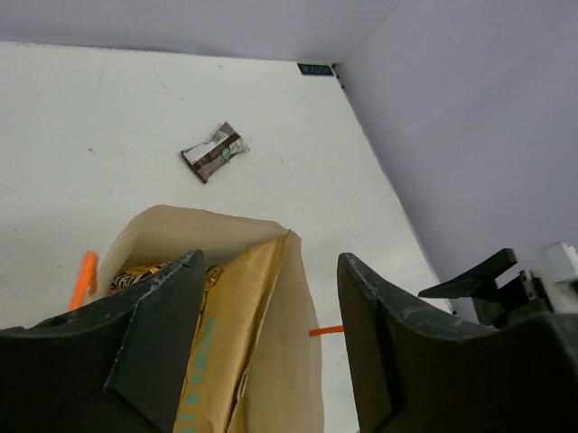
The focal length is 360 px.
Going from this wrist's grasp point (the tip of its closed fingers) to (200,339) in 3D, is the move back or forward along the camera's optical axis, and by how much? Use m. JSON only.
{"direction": "forward", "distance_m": 0.105}

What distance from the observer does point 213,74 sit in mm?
651

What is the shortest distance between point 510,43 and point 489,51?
0.112 ft

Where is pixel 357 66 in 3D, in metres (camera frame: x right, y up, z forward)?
(0.184, 0.377, 0.866)

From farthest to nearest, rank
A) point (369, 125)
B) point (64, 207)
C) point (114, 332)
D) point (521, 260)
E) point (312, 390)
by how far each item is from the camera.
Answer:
point (369, 125), point (521, 260), point (64, 207), point (312, 390), point (114, 332)

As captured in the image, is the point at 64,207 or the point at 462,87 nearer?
the point at 64,207

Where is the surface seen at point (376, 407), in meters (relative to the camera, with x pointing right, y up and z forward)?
(0.023, -0.046, 0.087)

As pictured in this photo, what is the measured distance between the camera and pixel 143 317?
0.281 feet

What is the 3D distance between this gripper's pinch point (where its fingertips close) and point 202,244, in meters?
0.144

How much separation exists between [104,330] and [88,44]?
0.615 meters

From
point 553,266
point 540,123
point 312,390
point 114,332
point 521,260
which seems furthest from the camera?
point 521,260

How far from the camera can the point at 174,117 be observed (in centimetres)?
57.4

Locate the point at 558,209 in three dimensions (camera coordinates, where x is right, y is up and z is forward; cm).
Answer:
(49.9, 1.8, 63.3)

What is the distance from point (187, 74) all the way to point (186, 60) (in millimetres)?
30

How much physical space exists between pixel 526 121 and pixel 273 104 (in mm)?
471

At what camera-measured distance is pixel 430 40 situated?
2.377 ft

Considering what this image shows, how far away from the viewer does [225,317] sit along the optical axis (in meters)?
0.252

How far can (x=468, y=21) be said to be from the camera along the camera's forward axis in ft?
2.187

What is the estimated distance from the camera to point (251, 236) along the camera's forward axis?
0.271 m

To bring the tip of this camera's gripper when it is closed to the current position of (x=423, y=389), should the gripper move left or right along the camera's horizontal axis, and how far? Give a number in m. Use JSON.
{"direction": "right", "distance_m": 0.029}

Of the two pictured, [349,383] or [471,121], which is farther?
[471,121]

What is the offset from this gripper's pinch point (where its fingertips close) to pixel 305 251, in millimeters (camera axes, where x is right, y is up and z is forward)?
(47, -38, 474)

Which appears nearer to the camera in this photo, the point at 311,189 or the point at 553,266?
the point at 553,266

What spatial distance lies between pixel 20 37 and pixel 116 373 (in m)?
0.600

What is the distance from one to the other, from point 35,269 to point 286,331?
315 millimetres

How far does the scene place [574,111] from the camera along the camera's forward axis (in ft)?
1.919

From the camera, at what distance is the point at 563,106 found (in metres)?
0.594
